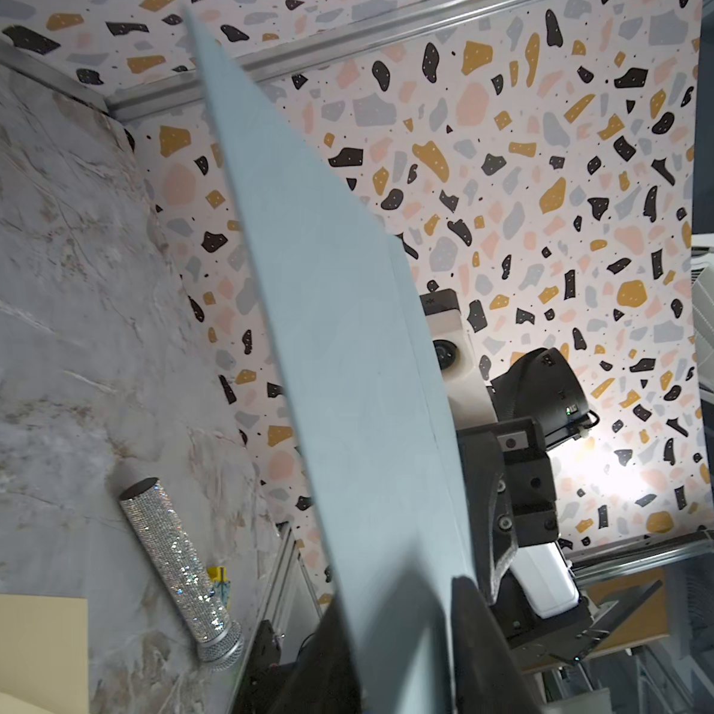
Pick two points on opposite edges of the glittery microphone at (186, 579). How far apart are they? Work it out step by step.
Real size ≈ 23.2 cm
Edge pixels: (136, 484), (231, 666)
Size in the image = sqrt((231 - 136)^2 + (666 - 484)^2) = 205 px
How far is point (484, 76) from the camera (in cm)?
66.1
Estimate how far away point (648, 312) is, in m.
0.829
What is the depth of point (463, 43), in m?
0.643
